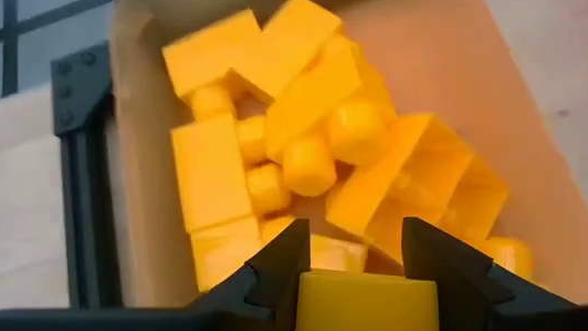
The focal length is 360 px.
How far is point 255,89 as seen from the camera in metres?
0.21

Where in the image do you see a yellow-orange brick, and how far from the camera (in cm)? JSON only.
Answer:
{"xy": [365, 322], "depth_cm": 6.9}

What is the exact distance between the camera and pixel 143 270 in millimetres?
165

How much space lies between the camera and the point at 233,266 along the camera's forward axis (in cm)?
17.7

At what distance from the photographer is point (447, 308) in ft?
0.23

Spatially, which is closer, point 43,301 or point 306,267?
point 306,267

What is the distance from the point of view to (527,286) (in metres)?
0.06

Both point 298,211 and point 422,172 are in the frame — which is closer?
point 422,172

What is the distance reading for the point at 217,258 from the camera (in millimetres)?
181

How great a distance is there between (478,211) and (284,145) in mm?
102

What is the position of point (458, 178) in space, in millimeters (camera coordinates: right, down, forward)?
(76, 6, 161)

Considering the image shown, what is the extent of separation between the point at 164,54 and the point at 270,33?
0.07 m

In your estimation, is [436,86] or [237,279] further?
[436,86]

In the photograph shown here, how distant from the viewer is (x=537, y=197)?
18.9 cm

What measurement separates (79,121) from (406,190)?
21.1 centimetres

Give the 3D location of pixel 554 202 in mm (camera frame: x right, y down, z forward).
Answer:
(143, 20, 186)

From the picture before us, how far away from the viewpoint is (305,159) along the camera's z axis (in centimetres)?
16.8

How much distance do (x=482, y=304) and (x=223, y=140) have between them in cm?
16.6
